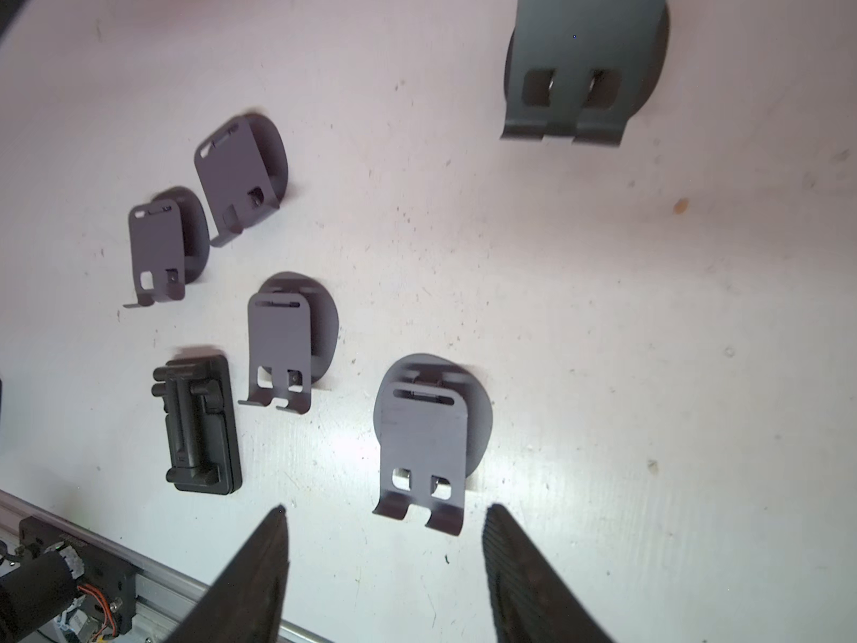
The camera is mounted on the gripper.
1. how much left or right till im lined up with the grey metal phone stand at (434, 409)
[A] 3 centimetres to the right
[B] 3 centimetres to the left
[A] 3 centimetres to the right
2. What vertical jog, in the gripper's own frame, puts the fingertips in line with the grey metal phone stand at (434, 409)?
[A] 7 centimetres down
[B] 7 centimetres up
[A] 7 centimetres down
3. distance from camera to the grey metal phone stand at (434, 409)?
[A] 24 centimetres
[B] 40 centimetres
[A] 24 centimetres
